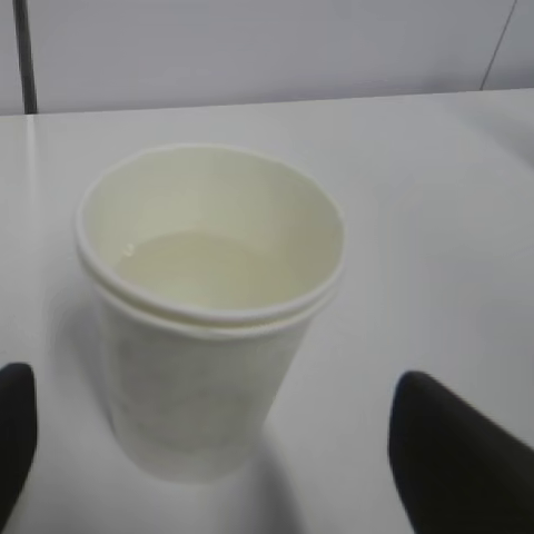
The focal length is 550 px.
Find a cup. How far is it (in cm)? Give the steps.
Pixel: (237, 210)
Edge pixels: (192, 144), (252, 448)
Apparent size = sqrt((252 - 192)^2 + (448 - 144)^2) = 310 px
Physical size ≈ 9.8 cm
Distance = focal length * physical size / apparent size = 550 * 9.8 / 310 = 17.4 cm
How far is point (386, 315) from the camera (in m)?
0.24
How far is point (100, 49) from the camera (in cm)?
35.6
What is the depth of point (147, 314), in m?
0.11
